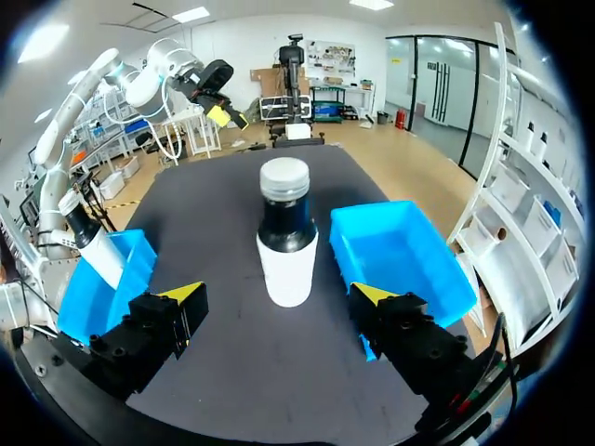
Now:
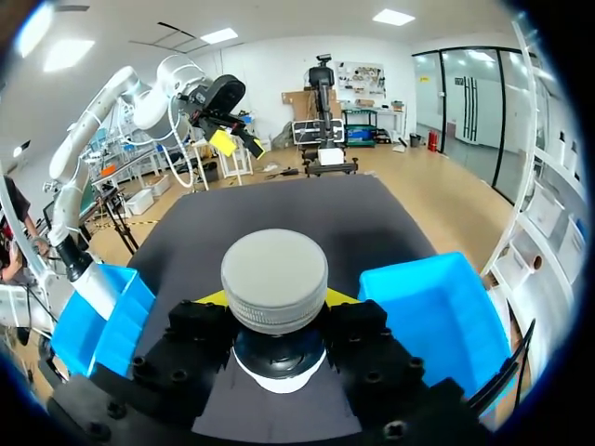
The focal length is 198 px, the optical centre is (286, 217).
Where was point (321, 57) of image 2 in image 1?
[293, 36]
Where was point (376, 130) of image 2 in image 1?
[343, 107]
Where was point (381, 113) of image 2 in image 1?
[349, 91]
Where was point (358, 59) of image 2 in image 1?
[329, 38]
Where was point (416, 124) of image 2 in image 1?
[384, 103]
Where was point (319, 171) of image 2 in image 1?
[286, 145]
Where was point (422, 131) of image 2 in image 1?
[390, 109]
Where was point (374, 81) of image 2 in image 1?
[344, 60]
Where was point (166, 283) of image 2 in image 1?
[165, 244]
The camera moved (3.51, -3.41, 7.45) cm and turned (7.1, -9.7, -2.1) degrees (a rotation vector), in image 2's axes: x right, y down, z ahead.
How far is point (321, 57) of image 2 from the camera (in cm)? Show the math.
Match in image 1: (293, 36)
Lens distortion: too large to triangulate
Depth ≈ 175.6 cm
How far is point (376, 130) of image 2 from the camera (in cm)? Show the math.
Match in image 1: (343, 107)
Lens distortion: too large to triangulate
Depth ≈ 348.2 cm
